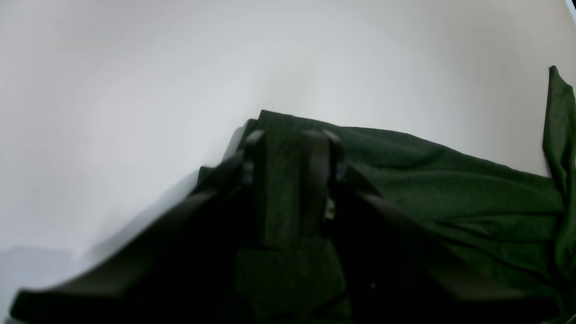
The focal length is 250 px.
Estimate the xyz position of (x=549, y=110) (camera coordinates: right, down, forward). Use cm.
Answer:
(33.2, -7.0, 31.0)

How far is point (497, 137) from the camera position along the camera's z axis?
26.7 centimetres

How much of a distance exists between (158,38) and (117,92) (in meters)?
0.044

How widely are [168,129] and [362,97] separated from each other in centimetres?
15.1

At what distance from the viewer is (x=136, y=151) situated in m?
0.142

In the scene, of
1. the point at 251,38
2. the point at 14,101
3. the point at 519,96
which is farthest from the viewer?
the point at 519,96

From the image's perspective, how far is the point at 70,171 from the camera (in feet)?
0.425

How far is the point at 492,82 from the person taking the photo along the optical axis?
27.9 centimetres

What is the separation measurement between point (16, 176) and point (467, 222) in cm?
31.4

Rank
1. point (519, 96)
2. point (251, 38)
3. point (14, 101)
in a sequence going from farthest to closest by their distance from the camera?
point (519, 96)
point (251, 38)
point (14, 101)

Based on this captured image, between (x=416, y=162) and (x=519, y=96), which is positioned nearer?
(x=416, y=162)

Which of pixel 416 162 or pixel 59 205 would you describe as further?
pixel 416 162

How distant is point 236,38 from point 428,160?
0.183 m

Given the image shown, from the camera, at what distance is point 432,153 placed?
20.9 cm

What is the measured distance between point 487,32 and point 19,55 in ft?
1.396

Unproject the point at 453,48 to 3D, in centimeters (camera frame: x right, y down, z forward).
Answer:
(17.4, -12.5, 26.2)

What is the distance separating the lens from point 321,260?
0.517 feet

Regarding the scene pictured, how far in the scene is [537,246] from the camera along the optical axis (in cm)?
24.5

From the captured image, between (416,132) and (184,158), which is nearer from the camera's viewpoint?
(184,158)

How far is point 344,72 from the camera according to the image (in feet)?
0.671

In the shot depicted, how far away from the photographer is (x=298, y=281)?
152mm

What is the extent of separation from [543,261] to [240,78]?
335 mm

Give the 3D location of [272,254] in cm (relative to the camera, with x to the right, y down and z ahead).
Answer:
(-1.3, 5.6, 15.2)
